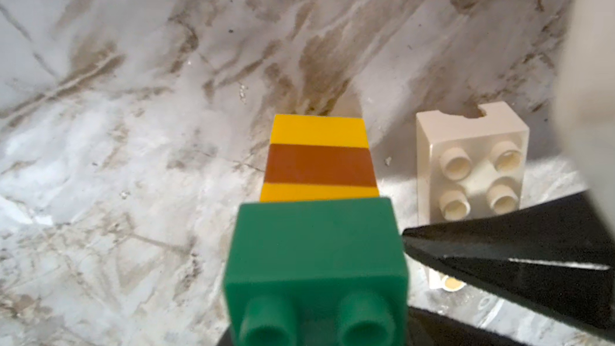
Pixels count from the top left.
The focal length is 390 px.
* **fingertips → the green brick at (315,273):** 0.038 meters
